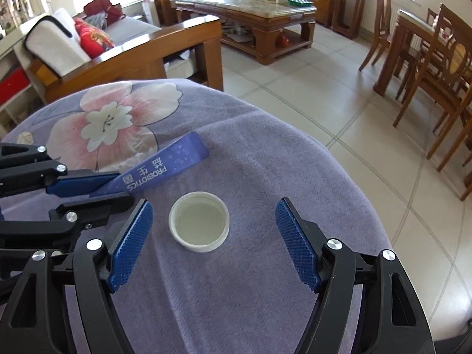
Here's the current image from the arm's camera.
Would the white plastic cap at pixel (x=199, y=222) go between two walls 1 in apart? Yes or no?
No

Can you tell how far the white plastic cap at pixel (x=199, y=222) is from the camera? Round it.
5 in from the camera.

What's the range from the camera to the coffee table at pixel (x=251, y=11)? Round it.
The depth is 52 in.

